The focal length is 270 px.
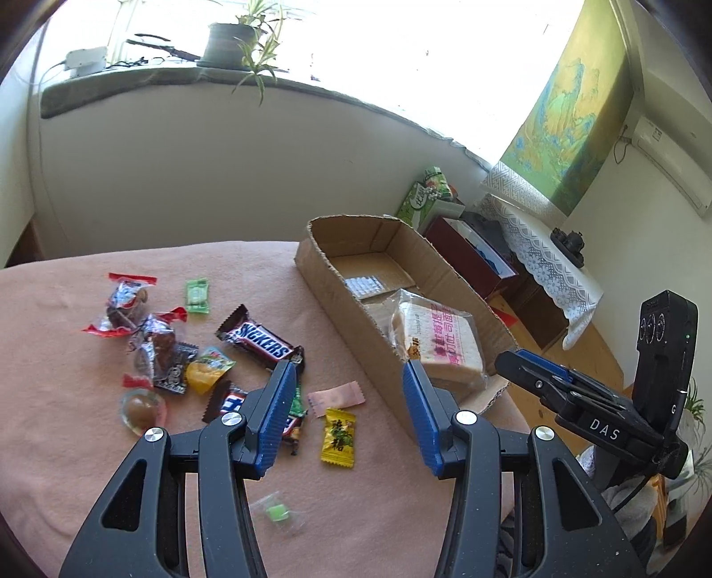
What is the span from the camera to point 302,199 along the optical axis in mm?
749

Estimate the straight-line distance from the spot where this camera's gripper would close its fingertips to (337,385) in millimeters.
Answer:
121

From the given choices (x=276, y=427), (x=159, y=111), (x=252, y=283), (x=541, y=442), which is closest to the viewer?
(x=541, y=442)

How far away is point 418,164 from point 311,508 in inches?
36.54

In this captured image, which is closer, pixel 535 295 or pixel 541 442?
pixel 541 442

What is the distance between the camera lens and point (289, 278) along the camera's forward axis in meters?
0.311

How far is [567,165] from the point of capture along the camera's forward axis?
1.119 m

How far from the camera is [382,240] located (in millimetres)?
399

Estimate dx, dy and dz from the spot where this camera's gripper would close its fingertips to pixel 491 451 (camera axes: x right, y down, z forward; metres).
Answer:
(0.039, 0.008, -0.071)

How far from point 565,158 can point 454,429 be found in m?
1.773

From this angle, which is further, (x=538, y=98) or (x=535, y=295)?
(x=535, y=295)

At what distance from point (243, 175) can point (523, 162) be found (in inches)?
45.63

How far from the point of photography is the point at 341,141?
654 millimetres

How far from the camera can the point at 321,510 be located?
15.5 centimetres

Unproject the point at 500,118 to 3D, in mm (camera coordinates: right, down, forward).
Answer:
(642, -758, 861)

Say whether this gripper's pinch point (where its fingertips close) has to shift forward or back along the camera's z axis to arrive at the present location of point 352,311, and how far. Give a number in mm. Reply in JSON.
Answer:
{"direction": "forward", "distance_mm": 111}

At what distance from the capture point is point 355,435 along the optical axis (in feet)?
0.690

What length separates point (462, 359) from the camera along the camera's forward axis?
26.5 centimetres

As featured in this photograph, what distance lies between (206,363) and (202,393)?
0.024 meters

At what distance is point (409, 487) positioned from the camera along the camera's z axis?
188mm

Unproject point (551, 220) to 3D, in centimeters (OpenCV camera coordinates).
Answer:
(144.6, -54.0, 153.2)

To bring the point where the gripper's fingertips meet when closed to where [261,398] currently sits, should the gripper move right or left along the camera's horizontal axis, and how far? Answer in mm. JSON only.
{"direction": "left", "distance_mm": 31}

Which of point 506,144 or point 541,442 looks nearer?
point 541,442

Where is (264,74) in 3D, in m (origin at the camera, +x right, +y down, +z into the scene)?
(-0.192, -0.491, 0.437)

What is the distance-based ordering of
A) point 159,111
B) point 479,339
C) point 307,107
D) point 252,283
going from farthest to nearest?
point 307,107, point 159,111, point 479,339, point 252,283

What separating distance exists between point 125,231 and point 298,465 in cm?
71.0

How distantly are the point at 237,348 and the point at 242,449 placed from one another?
0.176m
